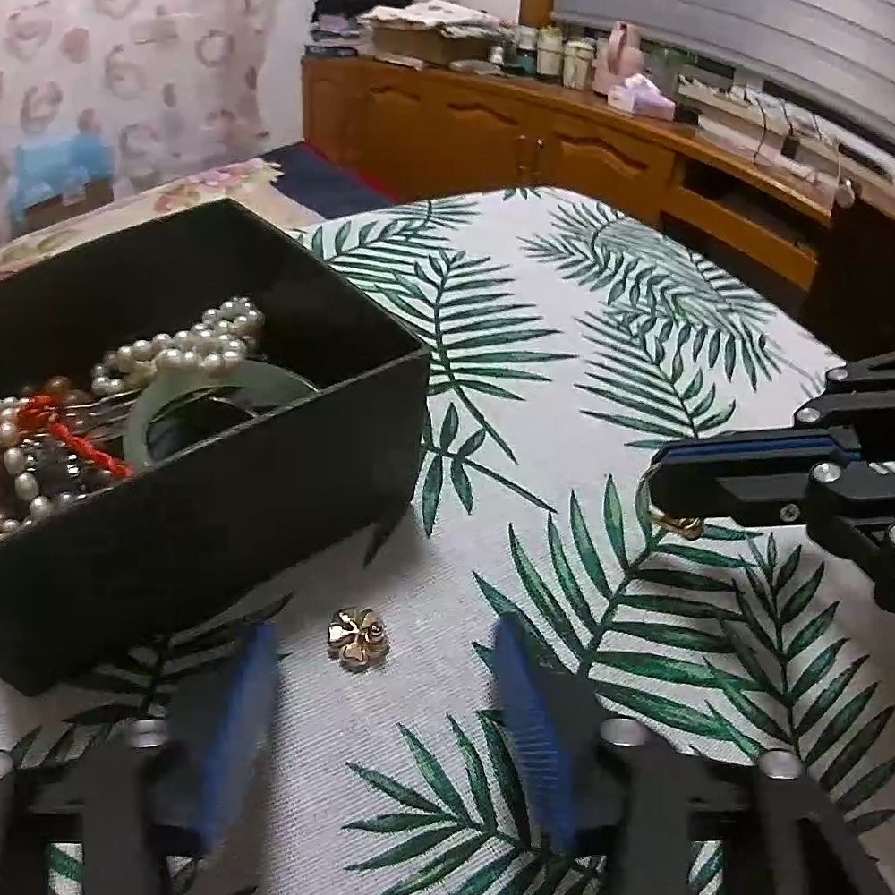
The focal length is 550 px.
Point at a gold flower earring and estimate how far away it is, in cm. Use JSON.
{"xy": [353, 639], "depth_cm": 13.4}
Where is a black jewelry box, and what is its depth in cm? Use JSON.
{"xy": [170, 541], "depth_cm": 11.2}
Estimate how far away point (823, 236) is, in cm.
78.6
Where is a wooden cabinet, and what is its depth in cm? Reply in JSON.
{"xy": [565, 139], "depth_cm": 110.7}
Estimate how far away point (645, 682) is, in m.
0.132
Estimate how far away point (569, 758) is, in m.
0.073
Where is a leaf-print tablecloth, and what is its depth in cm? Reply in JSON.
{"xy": [565, 380], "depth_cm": 21.0}
